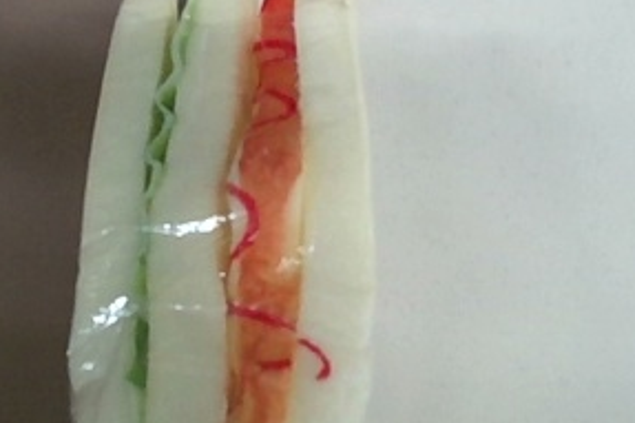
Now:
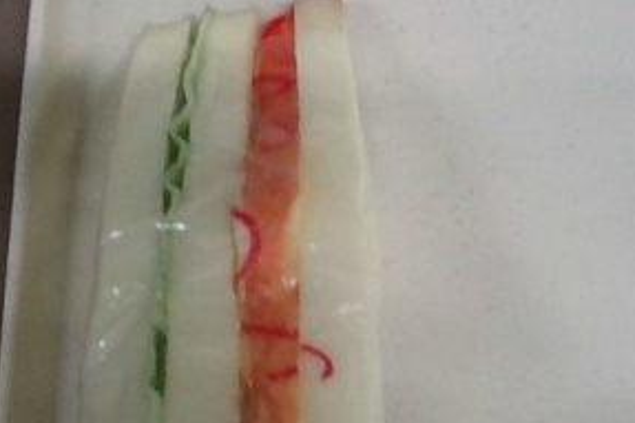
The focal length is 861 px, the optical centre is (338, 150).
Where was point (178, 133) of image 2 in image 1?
moved
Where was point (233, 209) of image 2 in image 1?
moved
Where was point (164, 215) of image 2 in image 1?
moved
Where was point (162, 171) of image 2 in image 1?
moved
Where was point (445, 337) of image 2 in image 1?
[490, 306]
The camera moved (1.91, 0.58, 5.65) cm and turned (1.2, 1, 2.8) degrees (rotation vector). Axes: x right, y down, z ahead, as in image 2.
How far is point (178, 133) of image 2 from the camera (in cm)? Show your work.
Match in image 1: it moved, so can't triangulate
Estimated depth: about 14.5 cm
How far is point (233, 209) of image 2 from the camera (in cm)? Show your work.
Match in image 1: it moved, so can't triangulate
Estimated depth: about 13.7 cm
